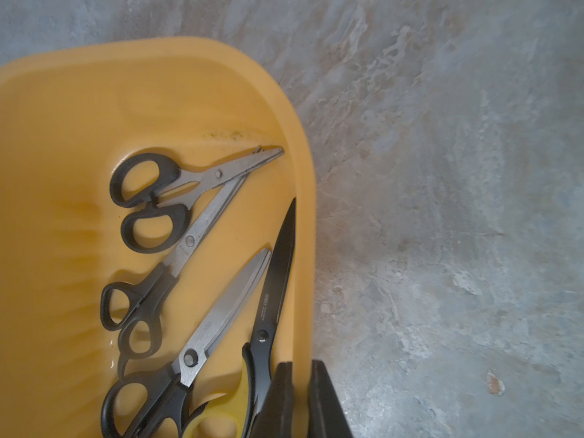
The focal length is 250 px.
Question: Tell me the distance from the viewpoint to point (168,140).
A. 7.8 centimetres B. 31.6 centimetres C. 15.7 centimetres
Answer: C

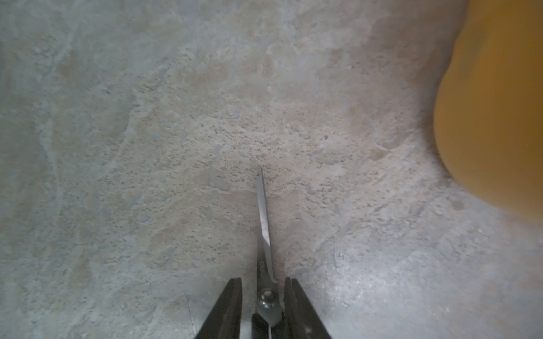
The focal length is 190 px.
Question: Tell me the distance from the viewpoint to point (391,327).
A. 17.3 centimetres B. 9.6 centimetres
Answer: B

